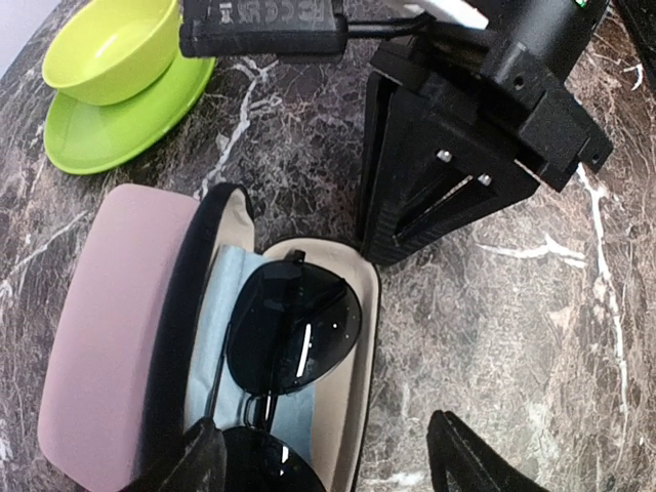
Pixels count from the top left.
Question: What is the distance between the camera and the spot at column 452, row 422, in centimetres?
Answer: 7.9 cm.

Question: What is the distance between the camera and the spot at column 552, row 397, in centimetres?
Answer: 14.5 cm.

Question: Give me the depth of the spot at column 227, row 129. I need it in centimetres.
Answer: 20.6 cm.

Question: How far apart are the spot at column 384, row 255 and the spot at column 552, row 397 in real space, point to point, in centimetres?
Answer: 12.0 cm.

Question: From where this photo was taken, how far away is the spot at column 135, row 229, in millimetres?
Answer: 157 mm.

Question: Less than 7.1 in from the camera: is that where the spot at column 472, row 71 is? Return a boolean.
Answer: True

